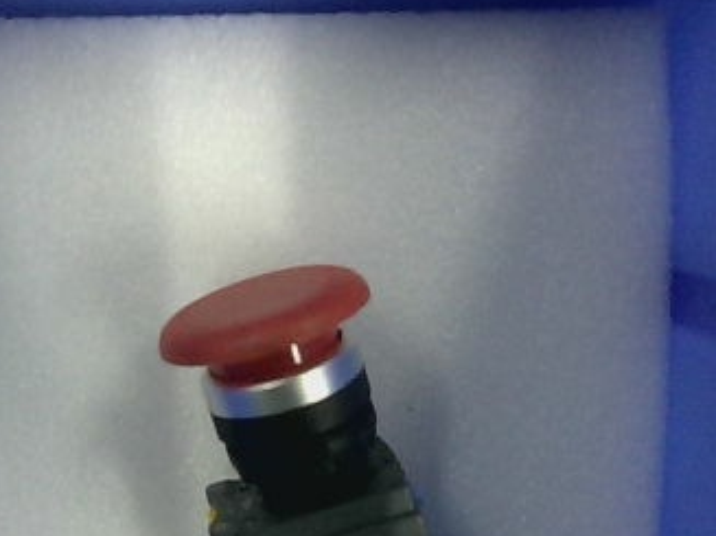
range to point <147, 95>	19.5 cm.
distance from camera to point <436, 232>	20.7 cm.
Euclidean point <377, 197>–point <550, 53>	4.4 cm.
